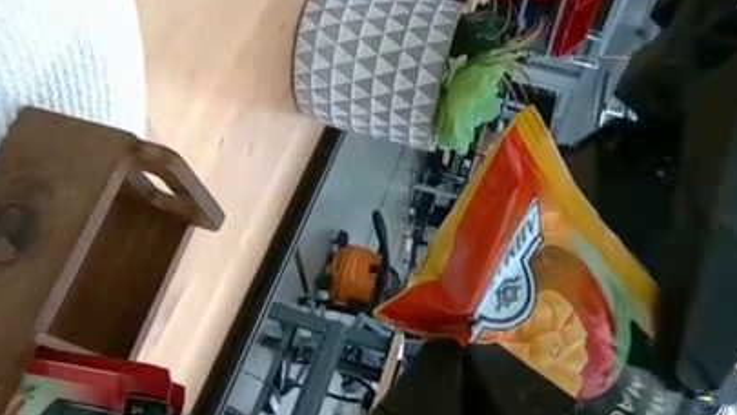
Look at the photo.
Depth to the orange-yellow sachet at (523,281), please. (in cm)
About 11.2cm.
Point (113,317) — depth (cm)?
It's 27.6cm away.
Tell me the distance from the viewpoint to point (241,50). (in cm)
Somewhere near 40.8cm.
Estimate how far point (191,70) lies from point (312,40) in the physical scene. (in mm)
Looks like 157mm.
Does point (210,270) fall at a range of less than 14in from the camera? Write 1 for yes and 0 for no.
0
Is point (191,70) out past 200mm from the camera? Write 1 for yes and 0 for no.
1
